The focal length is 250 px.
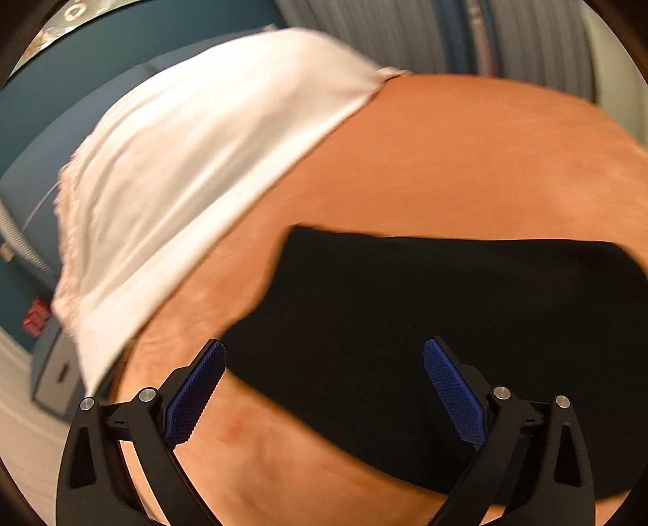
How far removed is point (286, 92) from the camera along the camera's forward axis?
530 millimetres

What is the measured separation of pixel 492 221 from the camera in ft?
0.789

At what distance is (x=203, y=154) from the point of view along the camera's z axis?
44.7cm

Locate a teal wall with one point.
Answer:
[61, 101]

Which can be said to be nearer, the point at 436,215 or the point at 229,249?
the point at 436,215

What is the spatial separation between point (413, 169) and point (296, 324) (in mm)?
303

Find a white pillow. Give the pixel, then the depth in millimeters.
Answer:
[203, 162], 449 millimeters

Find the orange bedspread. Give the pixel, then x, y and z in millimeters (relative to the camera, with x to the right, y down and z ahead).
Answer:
(446, 162), at (196, -181, 346)

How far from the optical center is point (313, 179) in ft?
1.388

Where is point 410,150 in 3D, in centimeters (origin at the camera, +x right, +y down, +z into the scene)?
(15.6, -22.4, 40.1)

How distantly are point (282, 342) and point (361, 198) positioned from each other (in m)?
0.232

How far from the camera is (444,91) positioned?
0.697 metres

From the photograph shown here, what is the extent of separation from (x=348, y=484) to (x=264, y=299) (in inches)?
7.16

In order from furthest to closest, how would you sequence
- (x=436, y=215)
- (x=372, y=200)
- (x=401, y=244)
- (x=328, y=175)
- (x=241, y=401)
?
(x=328, y=175)
(x=372, y=200)
(x=436, y=215)
(x=401, y=244)
(x=241, y=401)

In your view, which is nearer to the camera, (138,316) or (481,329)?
(481,329)

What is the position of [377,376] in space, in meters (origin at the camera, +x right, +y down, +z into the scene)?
(0.036, 0.071, 0.161)

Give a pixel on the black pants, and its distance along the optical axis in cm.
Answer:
(425, 324), 17.3 cm

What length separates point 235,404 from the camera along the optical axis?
0.624 ft

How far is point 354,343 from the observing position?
182 millimetres

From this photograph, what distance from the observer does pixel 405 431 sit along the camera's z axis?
13.1cm

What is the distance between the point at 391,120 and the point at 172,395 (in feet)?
2.245
